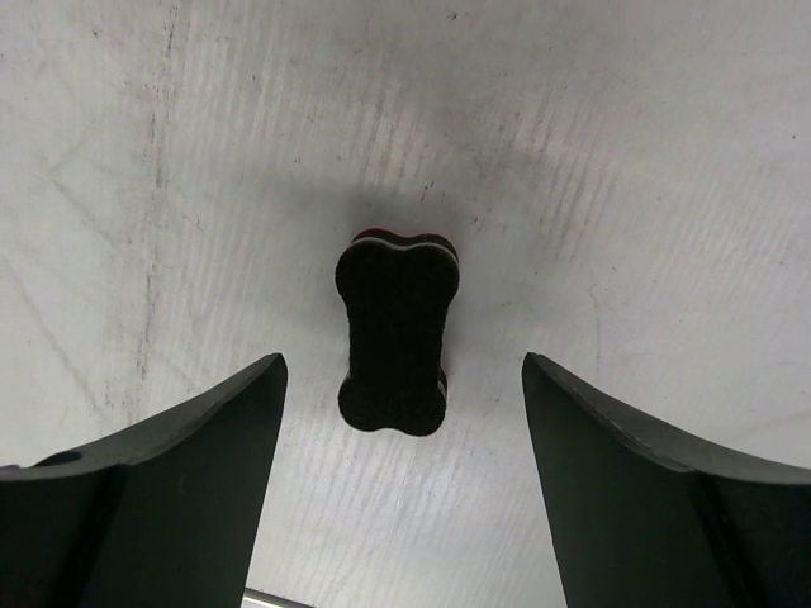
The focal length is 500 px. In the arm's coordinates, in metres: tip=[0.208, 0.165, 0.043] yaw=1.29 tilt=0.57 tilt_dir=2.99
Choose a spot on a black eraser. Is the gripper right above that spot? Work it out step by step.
Black eraser: pixel (393, 332)
Going straight down, the gripper lands at: (407, 345)
Offset right in the picture ≈ -0.005 m
Offset up in the picture ≈ 0.005 m
Picture right, in the arm's axes = (cos(yaw), sin(yaw)) = (cos(1.29), sin(1.29)) = (0.277, 0.961)
Picture up, in the arm's axes = (-sin(yaw), cos(yaw)) = (-0.961, 0.277)
Move = offset right × picture right + offset up × picture up = -0.005 × (0.277, 0.961) + 0.005 × (-0.961, 0.277) = (-0.006, -0.003) m
Goal = tip + move = (0.208, 0.165) + (-0.006, -0.003) = (0.202, 0.162) m
Length of the move = √((-0.006)² + (-0.003)²) = 0.007 m
Lined up (within 0.02 m)? 0.007 < 0.02, so yes
